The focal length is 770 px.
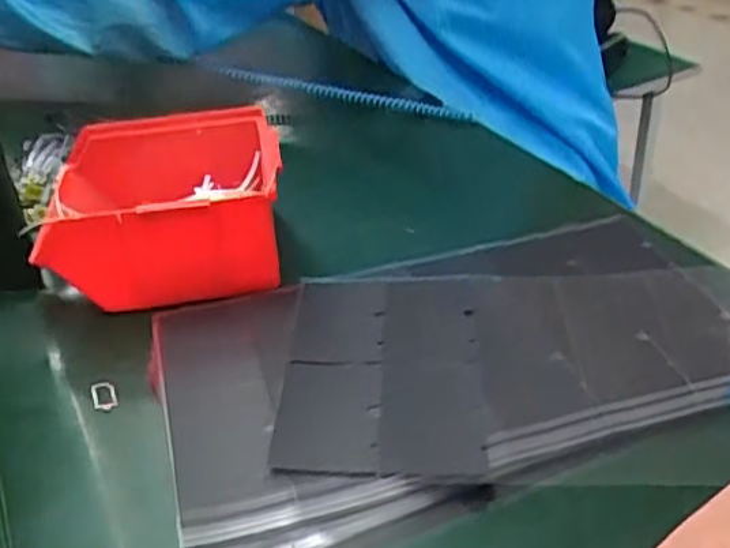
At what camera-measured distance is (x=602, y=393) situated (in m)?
0.336

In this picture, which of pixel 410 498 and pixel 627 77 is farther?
pixel 627 77

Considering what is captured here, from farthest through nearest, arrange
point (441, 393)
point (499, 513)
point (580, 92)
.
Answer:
1. point (580, 92)
2. point (441, 393)
3. point (499, 513)

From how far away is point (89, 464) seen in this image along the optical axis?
1.117 feet

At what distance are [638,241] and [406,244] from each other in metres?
0.232

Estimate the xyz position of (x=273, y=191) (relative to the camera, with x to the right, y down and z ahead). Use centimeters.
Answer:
(-4.7, -4.2, 39.9)

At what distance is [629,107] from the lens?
3.961 feet

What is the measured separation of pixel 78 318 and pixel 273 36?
14.57 inches

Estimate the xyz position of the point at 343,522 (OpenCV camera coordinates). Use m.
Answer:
(-0.008, 0.098, 0.306)

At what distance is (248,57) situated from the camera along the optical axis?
741mm

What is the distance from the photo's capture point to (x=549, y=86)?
29.65 inches

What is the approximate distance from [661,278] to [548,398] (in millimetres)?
108

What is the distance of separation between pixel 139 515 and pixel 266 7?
0.434 metres

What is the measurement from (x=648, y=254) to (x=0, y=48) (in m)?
0.549

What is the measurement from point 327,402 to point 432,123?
33.9cm

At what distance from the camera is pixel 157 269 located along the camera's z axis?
16.43 inches

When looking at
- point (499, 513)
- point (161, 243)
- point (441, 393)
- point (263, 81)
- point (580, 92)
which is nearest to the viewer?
point (499, 513)

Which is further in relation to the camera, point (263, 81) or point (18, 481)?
point (263, 81)

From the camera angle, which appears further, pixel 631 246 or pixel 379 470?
pixel 631 246

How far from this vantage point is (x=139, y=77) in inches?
27.15

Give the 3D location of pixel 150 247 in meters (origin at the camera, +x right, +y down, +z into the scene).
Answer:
(-0.112, -0.014, 0.404)

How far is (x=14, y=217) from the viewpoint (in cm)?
41.5

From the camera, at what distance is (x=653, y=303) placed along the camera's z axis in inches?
15.11
